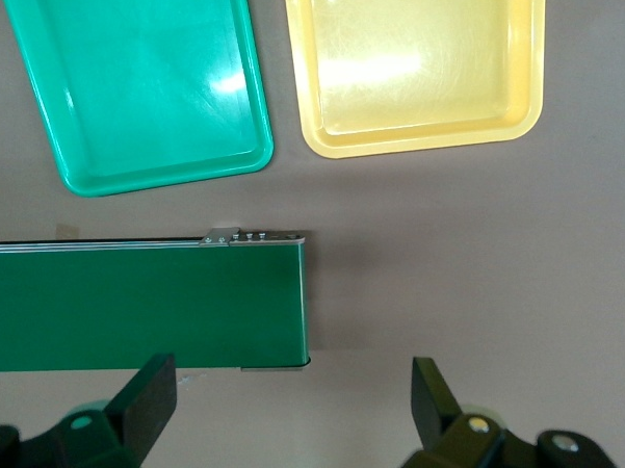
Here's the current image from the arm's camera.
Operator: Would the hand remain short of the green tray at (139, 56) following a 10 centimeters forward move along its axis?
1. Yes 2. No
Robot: 1
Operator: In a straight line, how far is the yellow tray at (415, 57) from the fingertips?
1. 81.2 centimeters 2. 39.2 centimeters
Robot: 2
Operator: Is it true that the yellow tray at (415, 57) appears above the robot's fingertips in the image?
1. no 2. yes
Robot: 2
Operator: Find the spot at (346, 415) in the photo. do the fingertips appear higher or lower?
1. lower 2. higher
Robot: 2
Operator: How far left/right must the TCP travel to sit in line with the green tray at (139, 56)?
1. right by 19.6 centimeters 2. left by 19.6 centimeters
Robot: 2
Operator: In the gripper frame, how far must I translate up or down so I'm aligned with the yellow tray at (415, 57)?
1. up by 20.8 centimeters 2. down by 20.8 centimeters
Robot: 1
